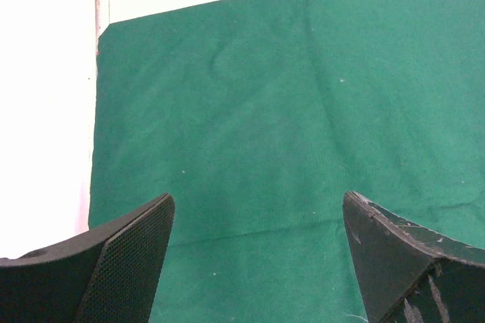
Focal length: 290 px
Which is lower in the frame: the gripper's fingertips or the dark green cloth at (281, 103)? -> The gripper's fingertips
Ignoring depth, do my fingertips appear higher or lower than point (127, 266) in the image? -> Higher
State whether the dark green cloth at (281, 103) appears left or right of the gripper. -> Right
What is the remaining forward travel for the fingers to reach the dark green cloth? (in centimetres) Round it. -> Approximately 19 cm
